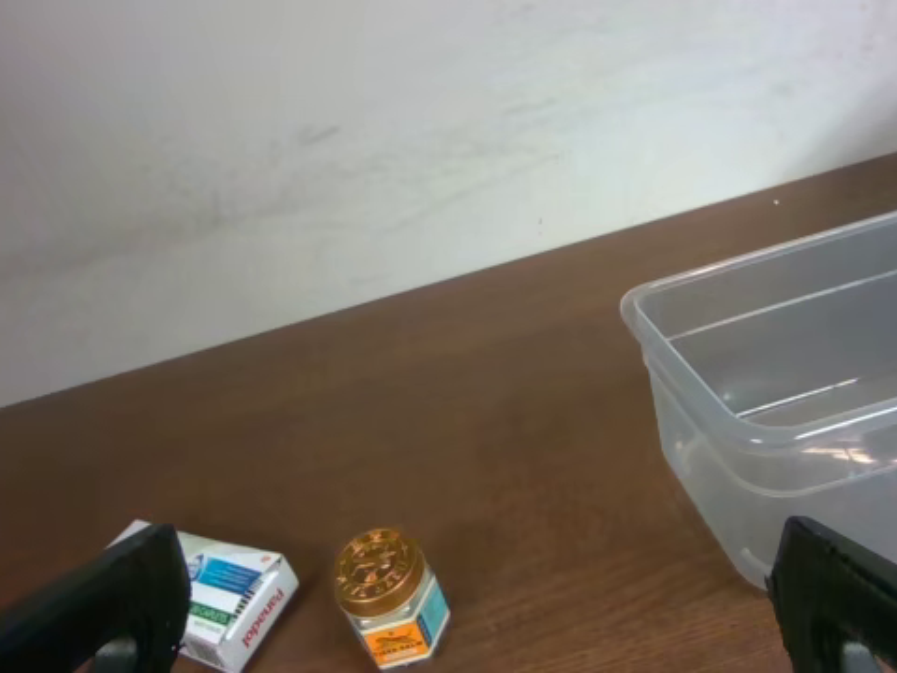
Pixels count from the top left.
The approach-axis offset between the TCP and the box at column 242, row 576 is 0.147 m.
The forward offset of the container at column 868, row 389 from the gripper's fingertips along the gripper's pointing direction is 0.231 m.
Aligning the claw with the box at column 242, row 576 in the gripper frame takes 0.122 m to the left and 0.167 m down.
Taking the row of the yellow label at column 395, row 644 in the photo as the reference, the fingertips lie above it.
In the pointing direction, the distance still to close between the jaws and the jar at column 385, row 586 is 0.110 m.
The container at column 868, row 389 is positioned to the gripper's right.
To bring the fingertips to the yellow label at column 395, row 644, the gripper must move 0.039 m to the left, 0.162 m down and 0.106 m forward.
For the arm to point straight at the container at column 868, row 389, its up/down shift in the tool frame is 0.109 m down.
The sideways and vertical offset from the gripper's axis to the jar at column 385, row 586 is 0.041 m to the left and 0.131 m down.
